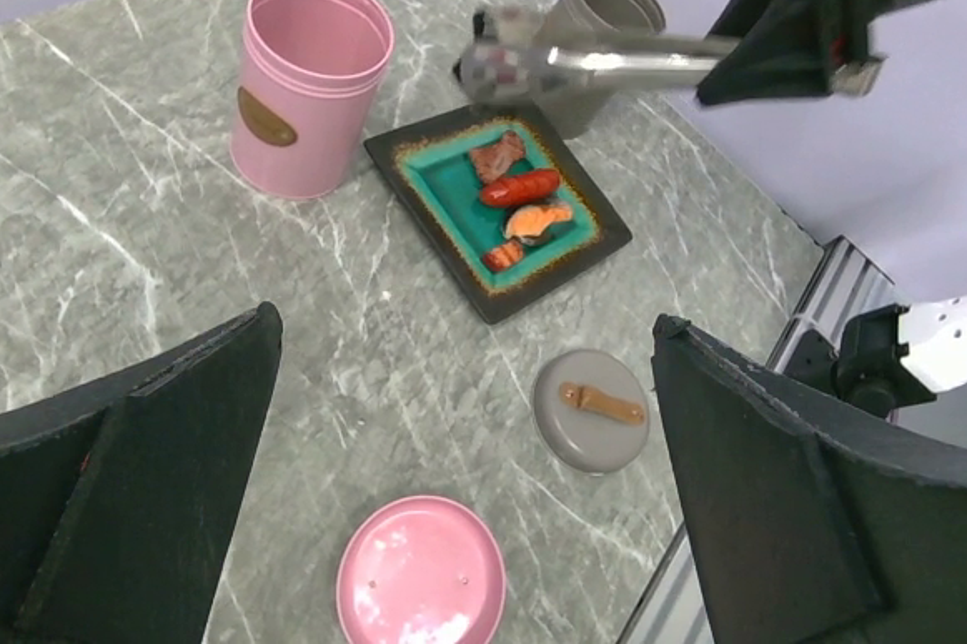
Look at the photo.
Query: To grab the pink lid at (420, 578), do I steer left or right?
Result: left
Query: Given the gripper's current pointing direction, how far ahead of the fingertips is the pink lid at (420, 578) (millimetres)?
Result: 28
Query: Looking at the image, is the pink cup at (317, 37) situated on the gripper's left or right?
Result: left
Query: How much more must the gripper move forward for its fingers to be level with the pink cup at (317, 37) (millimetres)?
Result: 386
